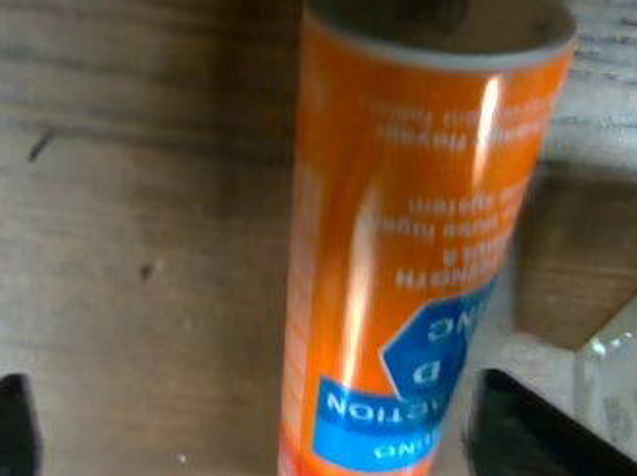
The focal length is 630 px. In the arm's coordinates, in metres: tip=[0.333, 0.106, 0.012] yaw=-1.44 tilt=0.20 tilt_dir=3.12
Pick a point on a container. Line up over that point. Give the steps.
Container: pixel (436, 39)
Where the gripper would land: (259, 294)
Gap right in the image ≈ 0.016 m
Gap up in the image ≈ 0.060 m
Image right, in the arm's axes = (cos(yaw), sin(yaw)) = (cos(-1.44), sin(-1.44)) = (0.130, -0.991)
Image up, in the arm's axes = (-sin(yaw), cos(yaw)) = (0.991, 0.130)
Move = gap right × image right + gap up × image up = 0.016 × (0.130, -0.991) + 0.060 × (0.991, 0.130) = (0.062, -0.008) m
Goal = tip + move = (0.333, 0.106) + (0.062, -0.008) = (0.395, 0.098) m
Length of the move = √(0.062² + (-0.008)²) = 0.063 m
Lined up before the move (within 0.02 m)? 0.063 ≥ 0.02, so no
